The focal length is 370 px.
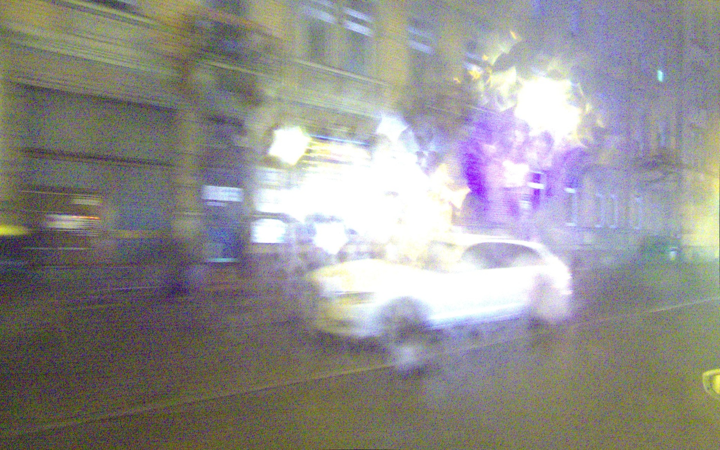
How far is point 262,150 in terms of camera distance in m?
8.62

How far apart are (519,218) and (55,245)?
12.6m

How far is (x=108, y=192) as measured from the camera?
7281mm

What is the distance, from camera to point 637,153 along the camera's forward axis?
18.1m

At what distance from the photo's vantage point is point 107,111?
734cm

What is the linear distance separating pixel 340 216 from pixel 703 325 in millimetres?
7683

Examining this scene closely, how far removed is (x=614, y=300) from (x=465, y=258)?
5444 millimetres

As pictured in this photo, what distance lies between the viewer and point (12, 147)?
6492 mm

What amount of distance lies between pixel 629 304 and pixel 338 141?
7736mm

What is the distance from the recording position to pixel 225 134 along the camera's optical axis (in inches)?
333

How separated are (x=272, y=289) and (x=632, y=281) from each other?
36.7 ft

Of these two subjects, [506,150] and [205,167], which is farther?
[506,150]

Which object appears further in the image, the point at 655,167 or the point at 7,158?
the point at 655,167

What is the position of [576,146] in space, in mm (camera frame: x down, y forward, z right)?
(-2970, 14133, 8185)

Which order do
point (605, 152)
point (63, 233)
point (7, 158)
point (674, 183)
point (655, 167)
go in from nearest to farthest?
point (7, 158)
point (63, 233)
point (605, 152)
point (655, 167)
point (674, 183)

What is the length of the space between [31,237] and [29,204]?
0.59 metres

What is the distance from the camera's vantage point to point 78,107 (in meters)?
7.04

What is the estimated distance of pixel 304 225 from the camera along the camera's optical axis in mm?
9396

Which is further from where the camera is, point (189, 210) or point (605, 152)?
point (605, 152)

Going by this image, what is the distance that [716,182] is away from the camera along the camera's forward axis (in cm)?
2317

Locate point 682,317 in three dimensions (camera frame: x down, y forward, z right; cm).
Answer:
(163, 692, 599)

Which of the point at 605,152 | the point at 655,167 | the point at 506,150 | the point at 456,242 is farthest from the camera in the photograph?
the point at 655,167

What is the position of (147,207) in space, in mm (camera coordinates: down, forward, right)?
(-402, 7643, -4448)
